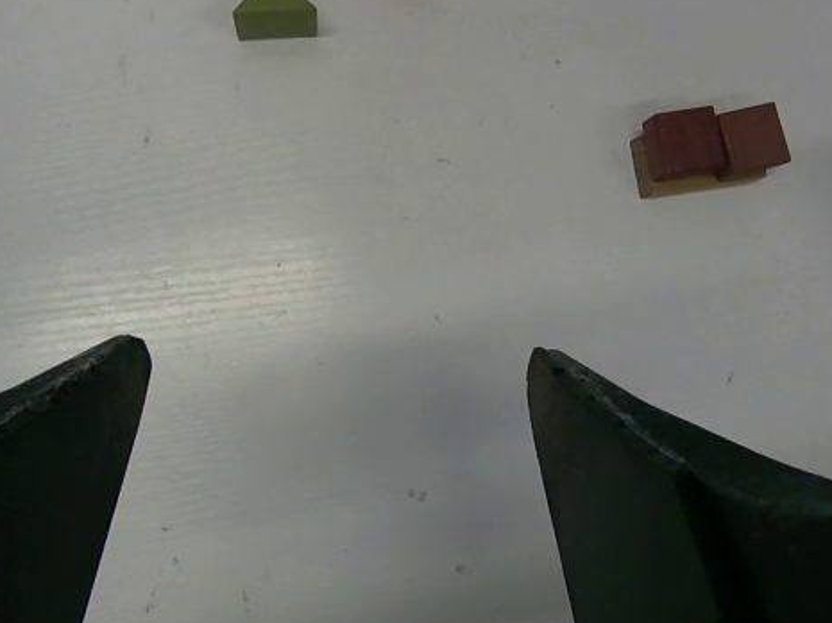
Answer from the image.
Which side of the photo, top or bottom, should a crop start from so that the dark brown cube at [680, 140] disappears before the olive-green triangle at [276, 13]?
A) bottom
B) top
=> A
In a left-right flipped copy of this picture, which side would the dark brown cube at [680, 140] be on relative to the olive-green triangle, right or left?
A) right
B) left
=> B
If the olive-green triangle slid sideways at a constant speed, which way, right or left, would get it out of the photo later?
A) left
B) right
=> B
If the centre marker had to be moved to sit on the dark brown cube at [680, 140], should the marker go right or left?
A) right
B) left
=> A
